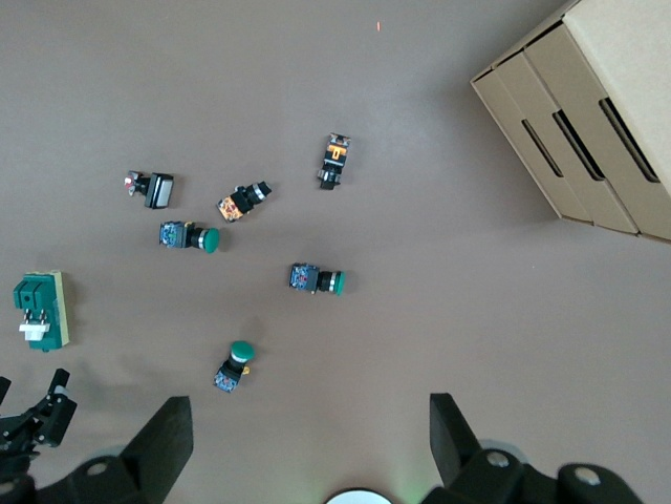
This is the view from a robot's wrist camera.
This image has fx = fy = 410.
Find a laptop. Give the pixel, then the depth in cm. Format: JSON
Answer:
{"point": null, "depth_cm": null}
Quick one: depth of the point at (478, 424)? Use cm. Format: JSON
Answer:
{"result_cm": 67.6}
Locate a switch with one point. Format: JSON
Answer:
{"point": [41, 311]}
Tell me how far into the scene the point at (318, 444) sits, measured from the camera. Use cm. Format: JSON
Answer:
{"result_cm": 69.0}
